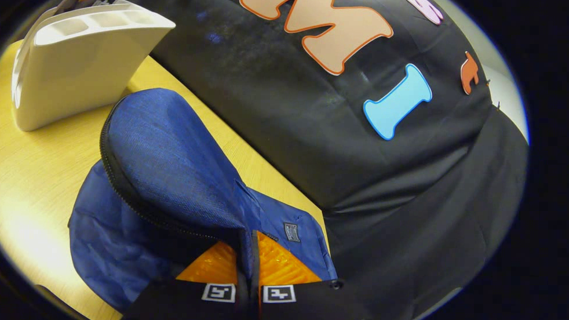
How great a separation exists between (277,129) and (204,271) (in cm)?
51.6

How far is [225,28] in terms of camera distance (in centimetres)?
38.3

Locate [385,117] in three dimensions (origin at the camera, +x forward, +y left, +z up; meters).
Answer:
(0.535, -0.341, 0.153)

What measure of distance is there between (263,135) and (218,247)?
1.613 feet

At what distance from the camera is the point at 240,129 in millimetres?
559

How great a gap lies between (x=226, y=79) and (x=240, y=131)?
0.190 meters

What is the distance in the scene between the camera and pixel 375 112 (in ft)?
1.735

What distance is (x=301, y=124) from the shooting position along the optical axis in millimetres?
554

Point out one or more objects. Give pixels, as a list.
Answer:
- yellow wooden table (25, 185)
- bookshelf (78, 75)

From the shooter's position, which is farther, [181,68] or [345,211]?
[345,211]

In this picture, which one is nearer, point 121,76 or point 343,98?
point 121,76

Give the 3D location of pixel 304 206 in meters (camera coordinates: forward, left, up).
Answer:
(0.609, -0.071, -0.178)

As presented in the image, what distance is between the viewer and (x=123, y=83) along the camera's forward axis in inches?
7.59

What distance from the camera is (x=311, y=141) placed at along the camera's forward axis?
581 mm

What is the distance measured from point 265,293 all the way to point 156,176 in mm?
93

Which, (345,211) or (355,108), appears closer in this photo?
(355,108)

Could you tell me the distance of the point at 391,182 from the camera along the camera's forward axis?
65.1cm

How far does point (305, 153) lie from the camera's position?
1.968ft
